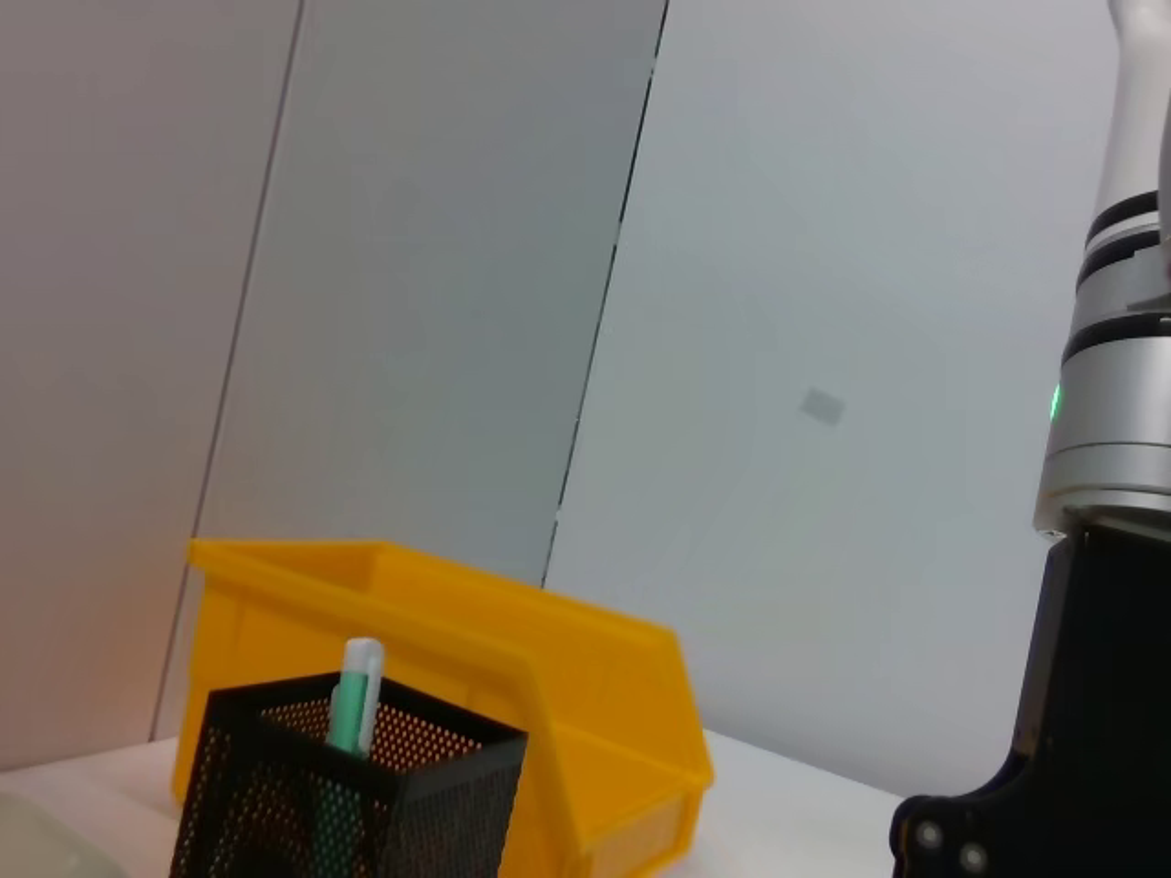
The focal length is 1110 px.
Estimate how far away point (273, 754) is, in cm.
31.4
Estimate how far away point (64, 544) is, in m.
0.51
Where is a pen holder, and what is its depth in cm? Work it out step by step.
Position in the image: (282, 805)
Edge pixels: (193, 775), (518, 775)
Size in pixels = 518 - 193 = 325 px
Physical size ~ 9.7 cm
Distance from the camera = focal length * physical size / size in pixels = 1110 * 9.7 / 325 = 33.1 cm
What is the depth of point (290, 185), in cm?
59.4
